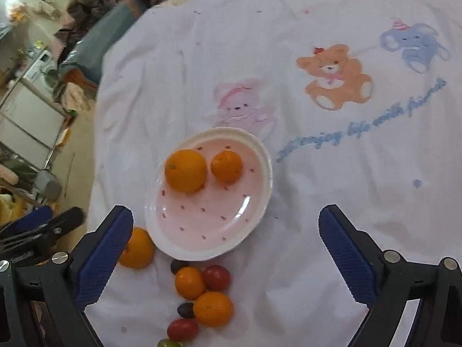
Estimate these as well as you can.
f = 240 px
Q: Considering only width, is the small orange at (226, 166) narrow enough to pass between fingers opened to 3 inches?
A: yep
Q: Toward the pink plate at (258, 201), how far does the small orange at (226, 166) need to go in each camera direction: left/right, up/down, forward/back? I need it in inches. Use signs: + is right and up and forward.
A: [1.5, -1.5, -1.2]
